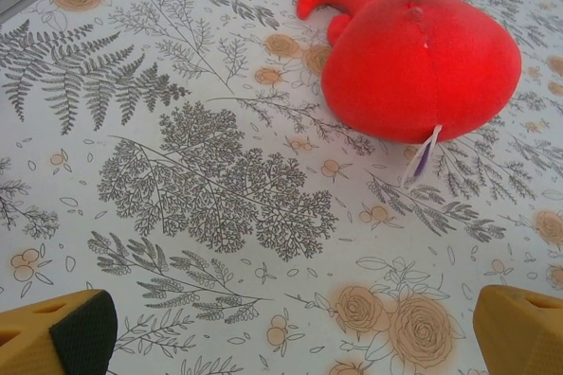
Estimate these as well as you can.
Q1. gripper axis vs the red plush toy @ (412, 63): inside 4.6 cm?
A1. no

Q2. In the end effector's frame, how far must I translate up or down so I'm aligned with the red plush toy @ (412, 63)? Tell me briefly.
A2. Go 3.3 cm up.

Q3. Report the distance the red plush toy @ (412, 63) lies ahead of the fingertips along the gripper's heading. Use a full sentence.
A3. Measured along the approach axis, the fingertips are short of the red plush toy @ (412, 63) by 15.4 cm.

